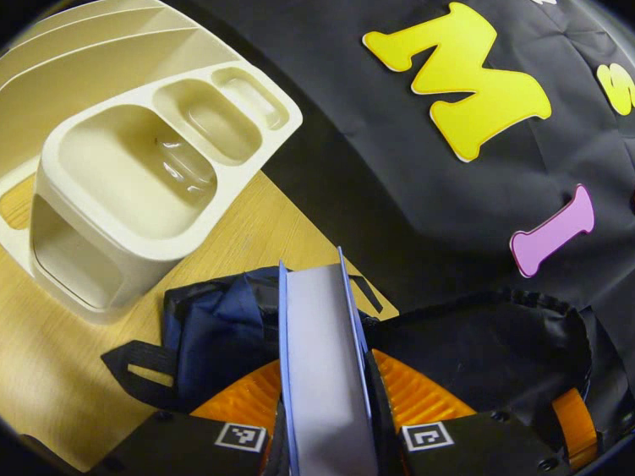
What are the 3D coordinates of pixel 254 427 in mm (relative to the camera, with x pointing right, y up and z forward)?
(-21, -68, 63)

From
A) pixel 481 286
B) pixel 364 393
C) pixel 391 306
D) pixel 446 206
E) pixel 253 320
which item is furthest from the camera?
pixel 391 306

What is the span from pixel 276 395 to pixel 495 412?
87mm

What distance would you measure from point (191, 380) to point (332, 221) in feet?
1.533

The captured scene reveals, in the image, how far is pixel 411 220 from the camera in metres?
0.546

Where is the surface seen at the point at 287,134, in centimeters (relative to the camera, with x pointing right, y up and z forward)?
(-2.7, 10.6, 22.3)

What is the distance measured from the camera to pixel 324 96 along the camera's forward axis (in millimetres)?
429

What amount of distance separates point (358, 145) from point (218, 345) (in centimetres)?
43.9

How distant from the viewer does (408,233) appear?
0.566m

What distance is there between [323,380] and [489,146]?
55.7 centimetres

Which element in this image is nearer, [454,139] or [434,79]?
[434,79]

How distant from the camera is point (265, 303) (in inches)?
9.79

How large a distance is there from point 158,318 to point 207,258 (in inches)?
4.26

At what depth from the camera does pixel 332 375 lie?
0.337 feet

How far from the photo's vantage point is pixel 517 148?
41.9cm

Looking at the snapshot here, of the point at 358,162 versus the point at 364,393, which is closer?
the point at 364,393

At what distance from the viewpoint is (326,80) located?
16.24 inches

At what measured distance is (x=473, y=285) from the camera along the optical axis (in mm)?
601

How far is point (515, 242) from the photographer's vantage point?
19.56 inches

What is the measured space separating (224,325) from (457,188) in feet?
1.659

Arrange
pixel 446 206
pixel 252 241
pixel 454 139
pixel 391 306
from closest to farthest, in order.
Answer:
1. pixel 252 241
2. pixel 454 139
3. pixel 446 206
4. pixel 391 306

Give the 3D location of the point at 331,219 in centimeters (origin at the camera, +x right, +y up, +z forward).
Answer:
(3.1, 4.6, 57.9)

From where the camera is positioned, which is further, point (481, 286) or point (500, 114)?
point (481, 286)
